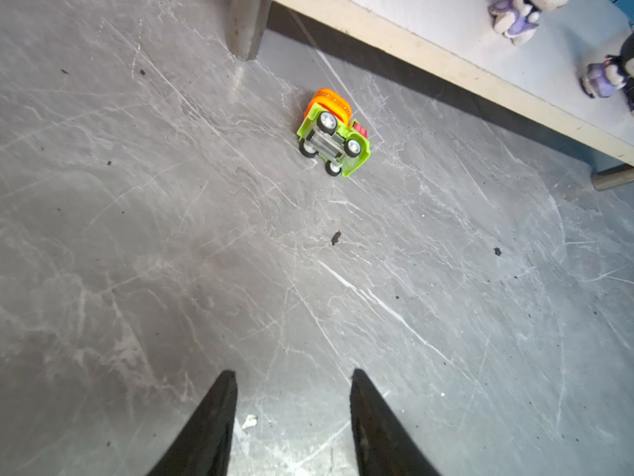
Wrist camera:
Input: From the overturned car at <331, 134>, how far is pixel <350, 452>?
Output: 7.0 in
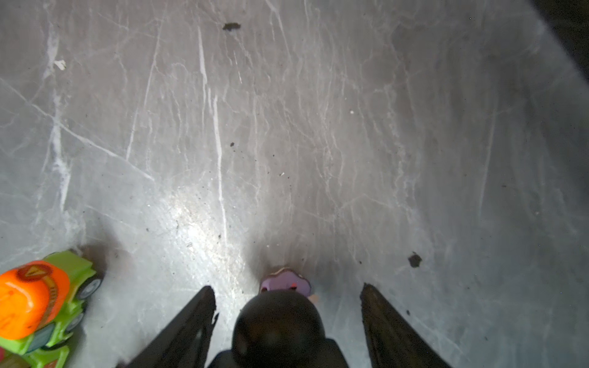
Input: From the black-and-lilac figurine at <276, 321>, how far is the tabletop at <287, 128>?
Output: 3.5 in
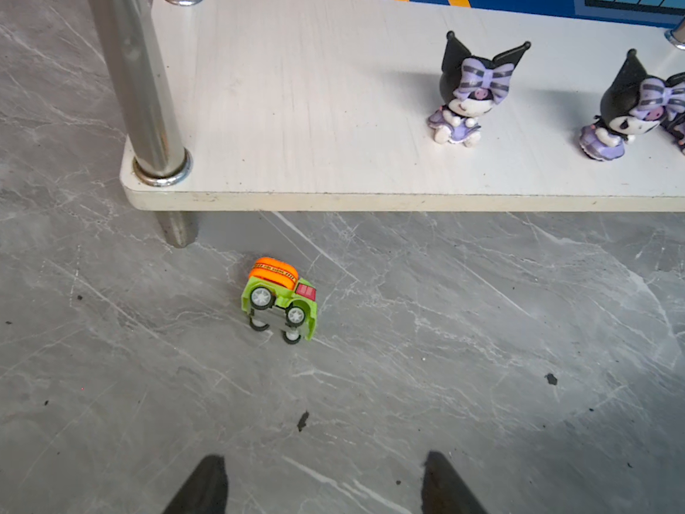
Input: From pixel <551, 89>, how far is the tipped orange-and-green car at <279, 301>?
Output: 10.3 in
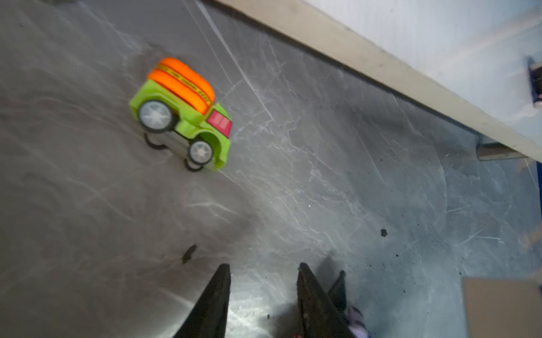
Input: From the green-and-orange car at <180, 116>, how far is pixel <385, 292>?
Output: 8.3 in
